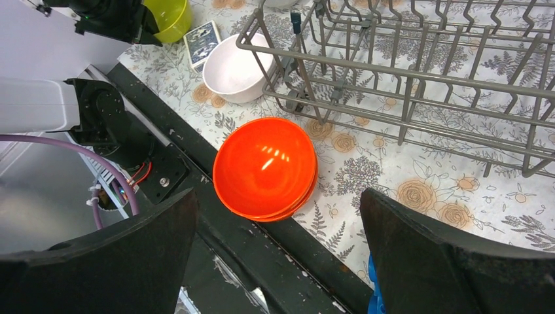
Question: Could you tell me the width of the orange bowl seen at (x=264, y=163), in cm? Just the number.
Answer: 11

Question: Compute the norm of the vector from the white bowl seen at (x=233, y=78) to the orange bowl seen at (x=264, y=163). Give it in cm. Just the number.
Answer: 19

Question: Looking at this photo, what's the depth of the orange bowl seen at (x=264, y=163), in cm? Just the number.
Answer: 33

Question: How far is the white bowl seen at (x=233, y=78) from me, looking through this camera, in cm? Just the number.
Answer: 45

